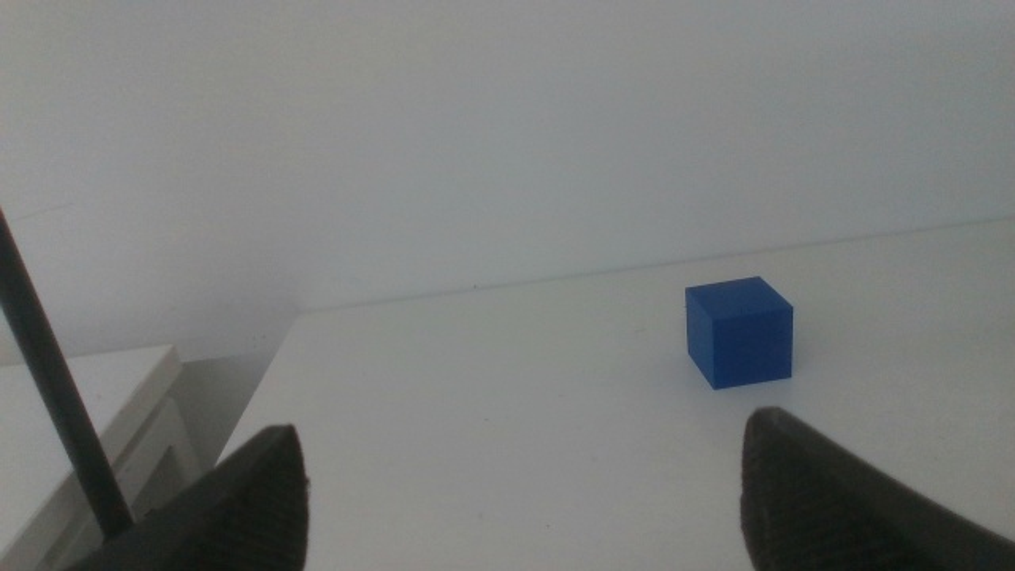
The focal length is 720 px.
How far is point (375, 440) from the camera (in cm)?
44.2
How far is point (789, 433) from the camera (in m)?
0.10
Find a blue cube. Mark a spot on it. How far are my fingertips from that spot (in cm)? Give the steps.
Where the fingertips would meet: pixel (530, 472), depth ≈ 11.9 cm
Blue cube: pixel (741, 332), depth ≈ 42.4 cm
Ahead = object depth − fingertip depth = 42.4 − 11.9 = 30.5 cm
Right of the fingertips ≈ 13.4 cm
Down from the fingertips ≈ -0.3 cm
Straight-line distance = √(ahead² + right² + down²) = √(30.5² + 13.4² + (-0.3)²) = 33.3 cm
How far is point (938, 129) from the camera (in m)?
0.59
